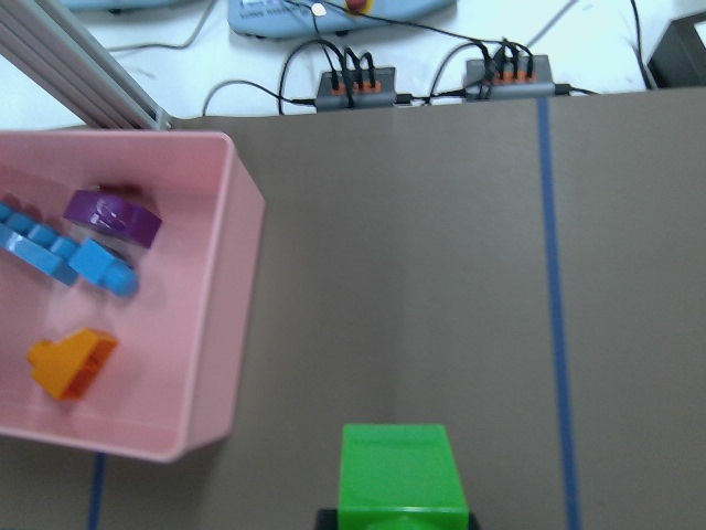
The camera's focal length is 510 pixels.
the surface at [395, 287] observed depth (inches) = 17.7
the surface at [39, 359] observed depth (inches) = 17.8
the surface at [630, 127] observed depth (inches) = 18.0
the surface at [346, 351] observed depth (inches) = 17.3
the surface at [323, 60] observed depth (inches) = 26.0
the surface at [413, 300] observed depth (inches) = 17.5
